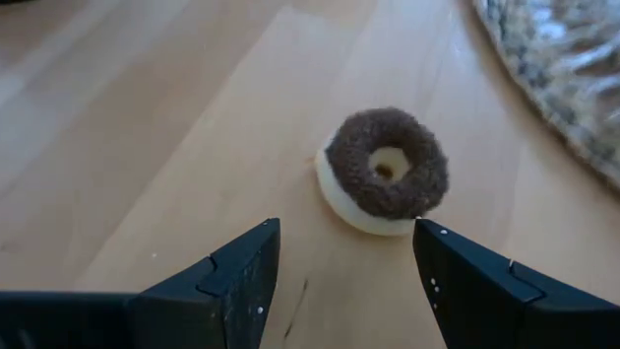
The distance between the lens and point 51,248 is 116 mm.
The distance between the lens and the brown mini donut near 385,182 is 114 mm.
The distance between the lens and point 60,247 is 116 mm.
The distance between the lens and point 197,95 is 155 mm.
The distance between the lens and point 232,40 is 174 mm.
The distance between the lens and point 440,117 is 161 mm.
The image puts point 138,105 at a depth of 149 mm.
